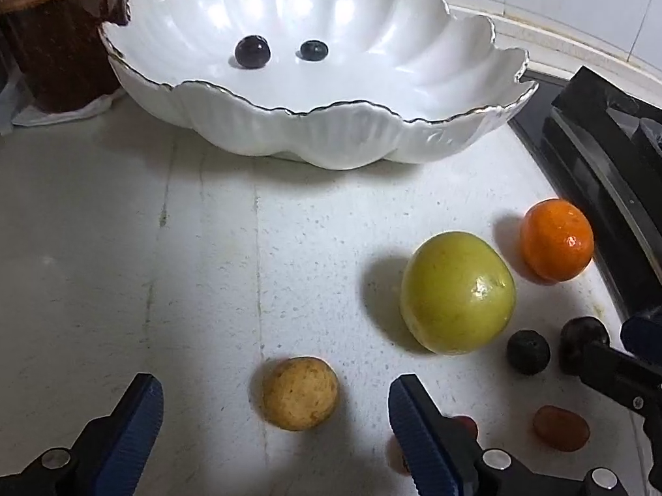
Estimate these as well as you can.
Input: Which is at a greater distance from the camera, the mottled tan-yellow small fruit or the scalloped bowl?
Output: the scalloped bowl
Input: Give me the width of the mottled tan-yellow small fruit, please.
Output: 28 millimetres
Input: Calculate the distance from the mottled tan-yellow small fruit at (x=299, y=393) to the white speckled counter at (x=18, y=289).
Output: 150 millimetres
